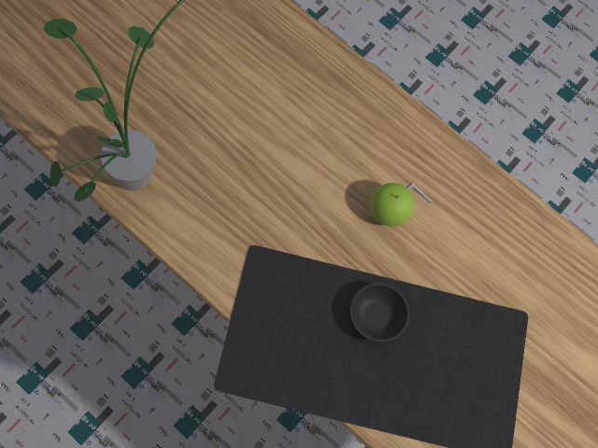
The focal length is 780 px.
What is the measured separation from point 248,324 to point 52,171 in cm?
36.8

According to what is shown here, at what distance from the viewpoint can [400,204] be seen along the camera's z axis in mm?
1215

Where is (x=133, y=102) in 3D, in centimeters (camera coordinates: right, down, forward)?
(-27.7, -20.3, 129.1)

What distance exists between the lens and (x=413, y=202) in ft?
4.046

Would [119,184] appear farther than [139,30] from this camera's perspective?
Yes

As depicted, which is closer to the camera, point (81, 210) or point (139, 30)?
point (139, 30)

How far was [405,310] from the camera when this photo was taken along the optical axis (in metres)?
1.200

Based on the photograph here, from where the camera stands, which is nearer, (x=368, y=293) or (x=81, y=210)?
(x=368, y=293)

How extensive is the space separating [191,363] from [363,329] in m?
0.769

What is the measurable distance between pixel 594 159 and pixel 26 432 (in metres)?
1.621

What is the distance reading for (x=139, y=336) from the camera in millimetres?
1861

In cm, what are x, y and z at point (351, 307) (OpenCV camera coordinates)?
(8.0, 12.7, 118.6)

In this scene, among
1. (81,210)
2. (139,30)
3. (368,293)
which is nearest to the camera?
(139,30)

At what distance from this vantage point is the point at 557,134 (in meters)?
2.163

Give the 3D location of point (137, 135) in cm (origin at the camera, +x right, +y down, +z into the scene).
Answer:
(-24.8, -13.6, 119.0)

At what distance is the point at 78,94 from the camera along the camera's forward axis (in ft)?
3.429

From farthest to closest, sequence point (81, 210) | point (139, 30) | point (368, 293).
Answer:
point (81, 210) → point (368, 293) → point (139, 30)

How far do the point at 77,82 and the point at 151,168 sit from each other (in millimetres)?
242

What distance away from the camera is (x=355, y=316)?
1197 mm

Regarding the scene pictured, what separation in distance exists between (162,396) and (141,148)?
0.827 m

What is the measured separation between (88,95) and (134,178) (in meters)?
0.165

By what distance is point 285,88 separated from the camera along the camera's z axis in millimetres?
1330

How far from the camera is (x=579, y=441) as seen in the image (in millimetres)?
1191
